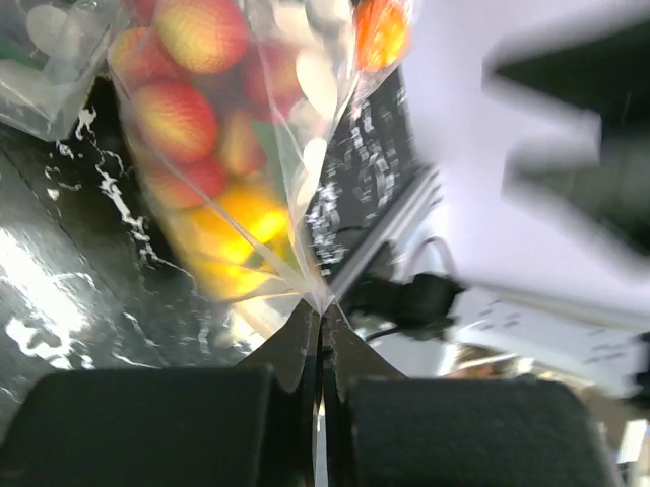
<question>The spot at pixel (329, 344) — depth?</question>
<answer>About 90 millimeters</answer>
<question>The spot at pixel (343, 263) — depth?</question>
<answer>About 561 millimeters</answer>
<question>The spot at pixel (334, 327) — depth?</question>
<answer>About 102 millimeters</answer>
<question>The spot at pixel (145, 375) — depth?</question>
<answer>About 33 millimeters</answer>
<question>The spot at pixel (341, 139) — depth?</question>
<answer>About 506 millimeters</answer>
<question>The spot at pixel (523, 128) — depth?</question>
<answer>About 633 millimeters</answer>
